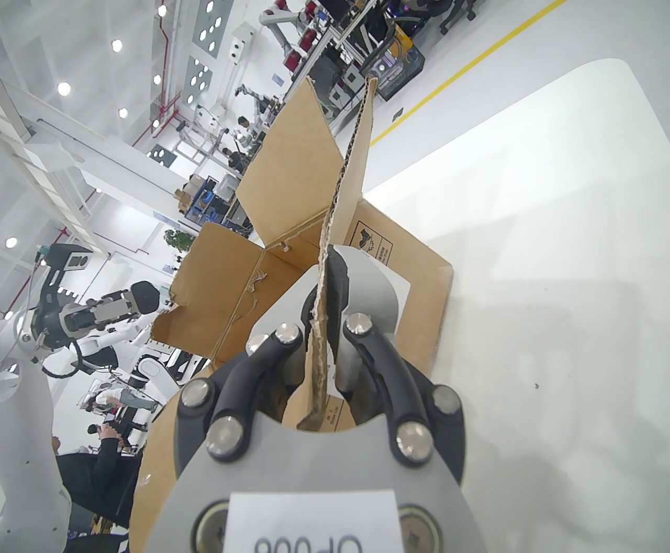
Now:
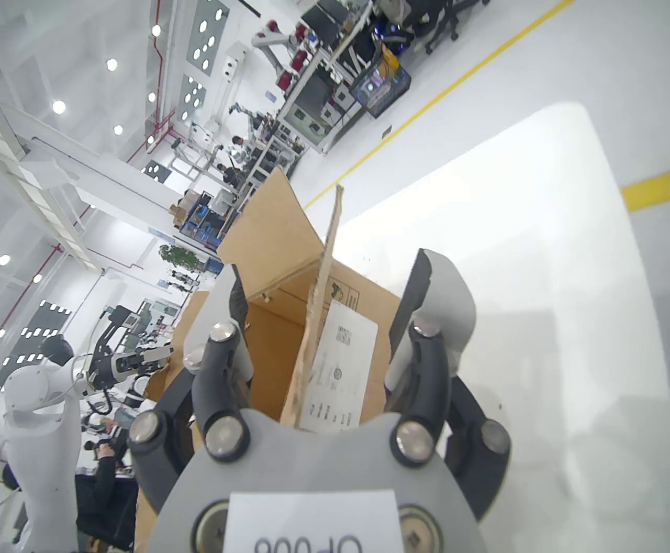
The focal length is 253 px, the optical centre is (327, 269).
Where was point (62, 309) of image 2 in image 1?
[69, 292]
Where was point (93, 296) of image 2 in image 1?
[99, 280]
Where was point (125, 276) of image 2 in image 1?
[131, 260]
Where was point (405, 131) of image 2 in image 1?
[417, 114]
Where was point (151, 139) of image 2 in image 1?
[156, 123]
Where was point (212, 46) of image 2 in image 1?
[218, 27]
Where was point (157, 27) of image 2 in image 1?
[163, 7]
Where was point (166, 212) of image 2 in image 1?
[171, 197]
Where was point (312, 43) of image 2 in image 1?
[322, 21]
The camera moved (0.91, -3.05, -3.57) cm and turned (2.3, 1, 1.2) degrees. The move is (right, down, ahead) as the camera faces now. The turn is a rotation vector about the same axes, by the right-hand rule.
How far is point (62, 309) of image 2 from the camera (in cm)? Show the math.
Match in image 1: (69, 292)
Lens distortion: too large to triangulate
Estimated depth ≈ 500.0 cm
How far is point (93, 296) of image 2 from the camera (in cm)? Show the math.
Match in image 1: (99, 280)
Lens distortion: too large to triangulate
Estimated depth ≈ 527.2 cm
